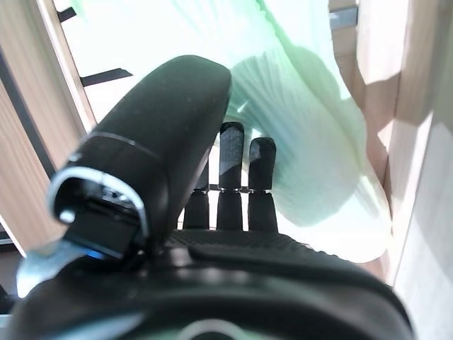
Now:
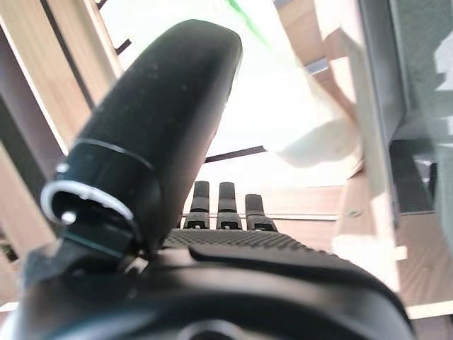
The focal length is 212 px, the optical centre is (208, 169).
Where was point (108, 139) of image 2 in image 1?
on the gripper
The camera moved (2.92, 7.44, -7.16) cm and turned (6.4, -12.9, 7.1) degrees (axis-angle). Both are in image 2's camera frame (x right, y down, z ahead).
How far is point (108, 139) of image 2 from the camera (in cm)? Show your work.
Match in image 1: it moves with the camera, so can't triangulate
Depth by eye ≈ 5.4 cm
